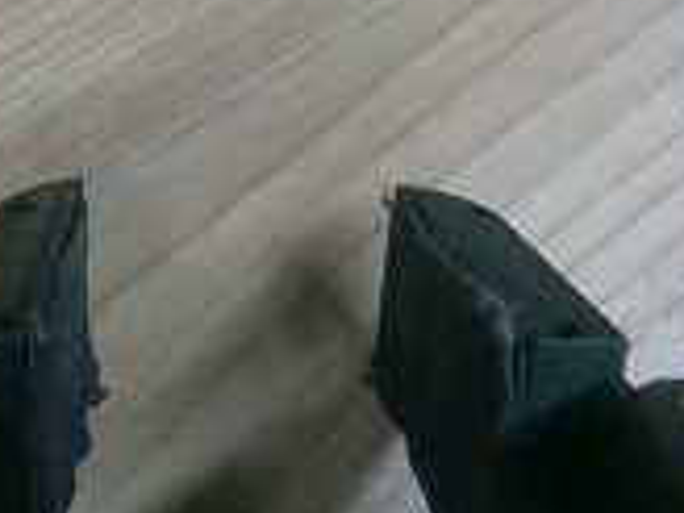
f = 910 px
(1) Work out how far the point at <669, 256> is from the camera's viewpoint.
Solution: about 12.9 centimetres
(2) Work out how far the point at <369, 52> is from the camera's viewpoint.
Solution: about 13.1 centimetres
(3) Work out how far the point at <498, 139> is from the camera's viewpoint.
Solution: about 13.0 centimetres
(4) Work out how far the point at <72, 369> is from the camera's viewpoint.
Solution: about 8.2 centimetres
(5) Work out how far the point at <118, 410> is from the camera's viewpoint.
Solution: about 10.7 centimetres
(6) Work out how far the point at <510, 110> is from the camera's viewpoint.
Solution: about 13.2 centimetres
